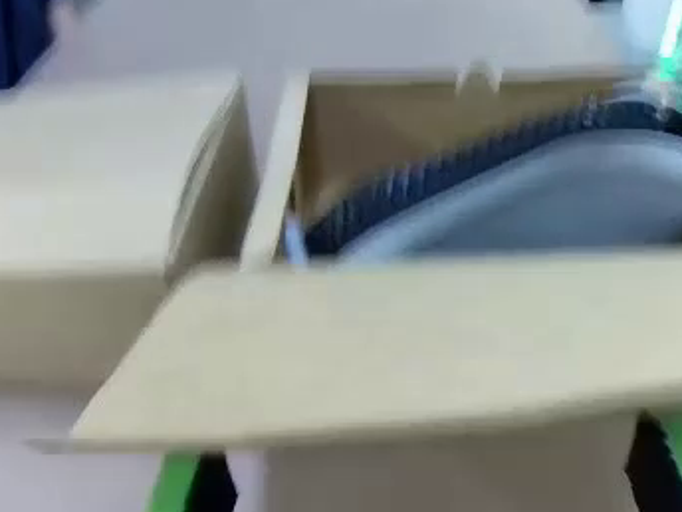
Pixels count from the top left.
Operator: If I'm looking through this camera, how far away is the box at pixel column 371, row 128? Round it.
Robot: 19 inches.
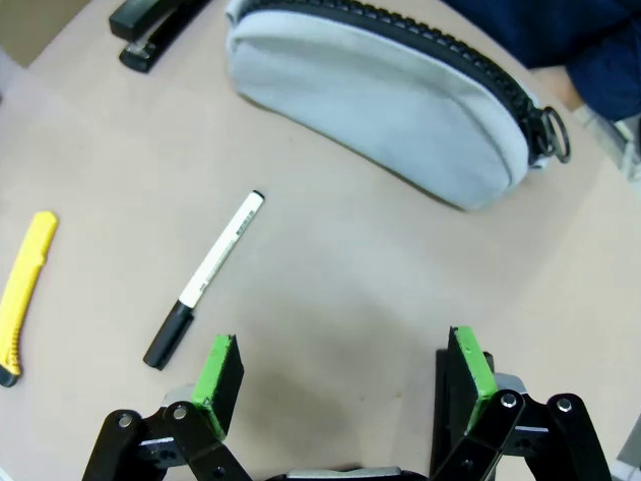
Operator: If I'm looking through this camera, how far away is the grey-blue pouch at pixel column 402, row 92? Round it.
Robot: 8 inches.
